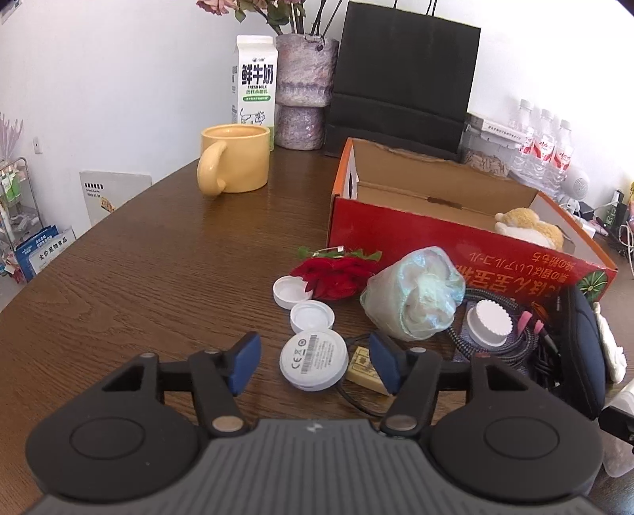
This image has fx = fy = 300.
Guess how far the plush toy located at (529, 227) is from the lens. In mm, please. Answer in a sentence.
The plush toy located at (529, 227) has a depth from the camera of 286 millimeters.

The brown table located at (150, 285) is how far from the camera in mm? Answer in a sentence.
The brown table located at (150, 285) lies at roughly 218 millimeters from the camera.

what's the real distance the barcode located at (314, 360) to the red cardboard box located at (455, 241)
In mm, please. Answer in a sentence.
The actual distance between the barcode located at (314, 360) and the red cardboard box located at (455, 241) is close to 144 millimeters.

